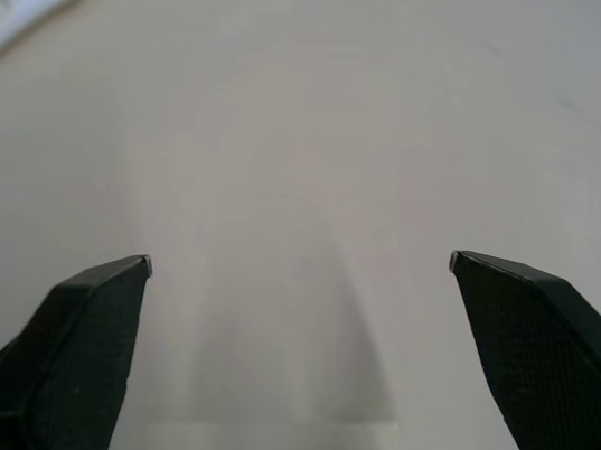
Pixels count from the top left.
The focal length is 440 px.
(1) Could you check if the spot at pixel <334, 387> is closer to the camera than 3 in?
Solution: no
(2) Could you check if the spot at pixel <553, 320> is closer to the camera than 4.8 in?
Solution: yes
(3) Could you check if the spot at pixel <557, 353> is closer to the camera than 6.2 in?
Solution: yes
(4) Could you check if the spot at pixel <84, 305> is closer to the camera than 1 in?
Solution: no
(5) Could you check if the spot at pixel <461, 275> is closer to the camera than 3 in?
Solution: no
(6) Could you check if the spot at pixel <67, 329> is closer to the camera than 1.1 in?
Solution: no
